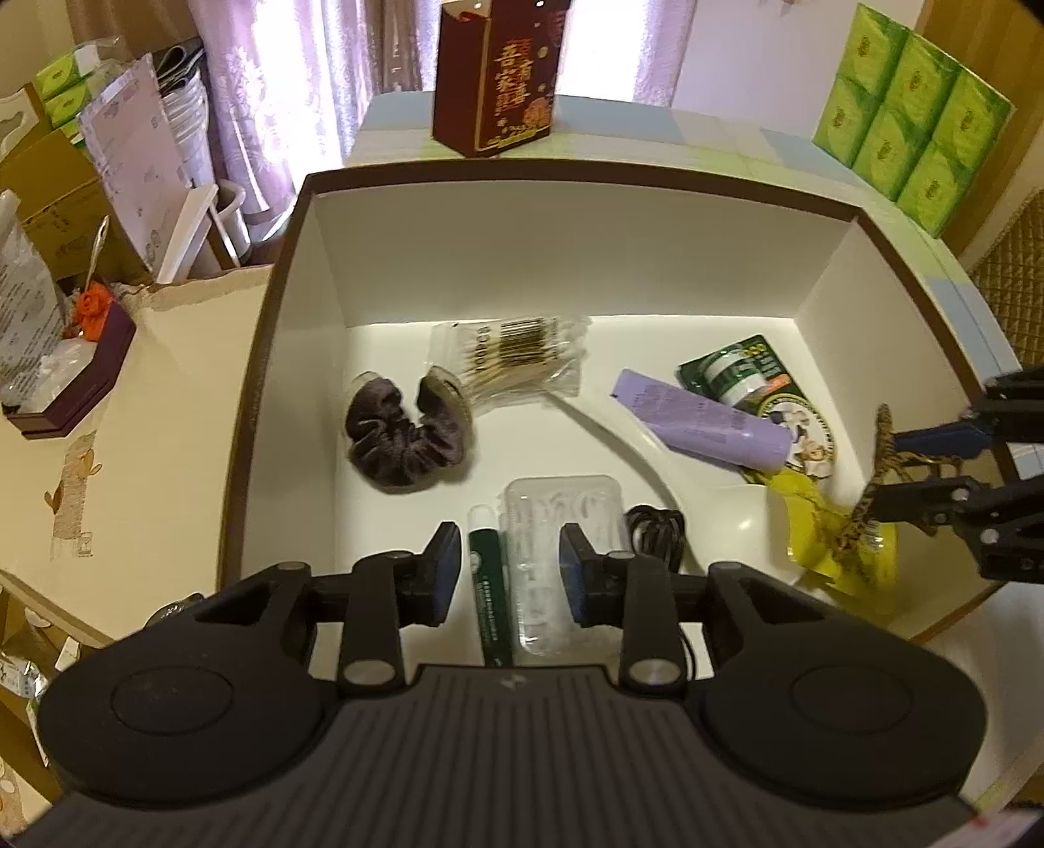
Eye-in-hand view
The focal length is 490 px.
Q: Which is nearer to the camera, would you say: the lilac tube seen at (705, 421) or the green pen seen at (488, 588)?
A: green pen
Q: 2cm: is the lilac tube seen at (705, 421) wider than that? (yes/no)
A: yes
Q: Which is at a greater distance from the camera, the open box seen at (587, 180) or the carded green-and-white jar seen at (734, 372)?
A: carded green-and-white jar
